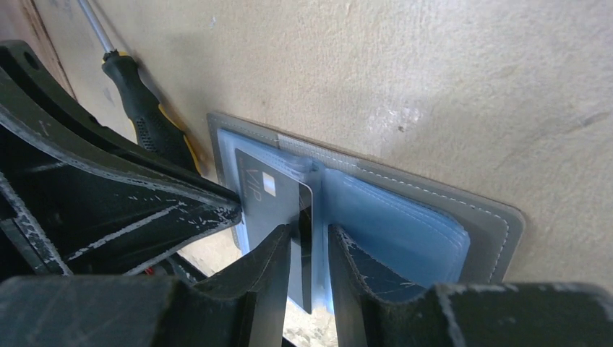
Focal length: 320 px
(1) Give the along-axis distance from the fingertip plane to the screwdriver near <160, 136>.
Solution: Roughly 69 millimeters
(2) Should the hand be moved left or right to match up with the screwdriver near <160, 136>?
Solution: Left
